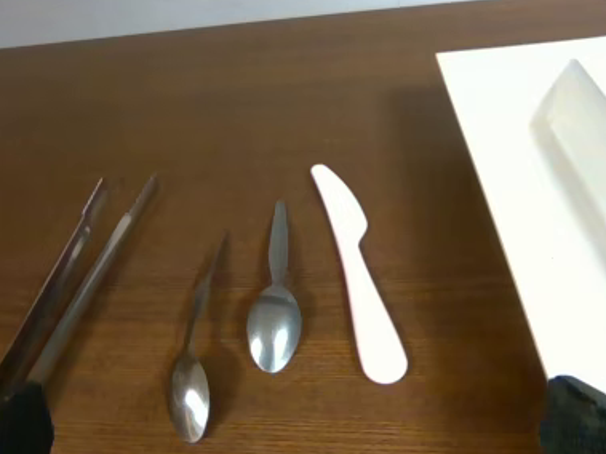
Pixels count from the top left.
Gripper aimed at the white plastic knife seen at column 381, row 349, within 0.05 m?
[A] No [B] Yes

A

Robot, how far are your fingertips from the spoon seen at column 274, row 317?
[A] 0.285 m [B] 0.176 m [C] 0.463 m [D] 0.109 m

B

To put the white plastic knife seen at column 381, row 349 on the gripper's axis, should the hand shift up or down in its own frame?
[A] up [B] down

B

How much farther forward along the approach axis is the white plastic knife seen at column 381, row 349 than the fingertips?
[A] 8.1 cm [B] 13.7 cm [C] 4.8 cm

B

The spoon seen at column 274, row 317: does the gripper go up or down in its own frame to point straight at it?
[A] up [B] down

B

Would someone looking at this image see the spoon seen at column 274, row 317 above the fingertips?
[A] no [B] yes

B

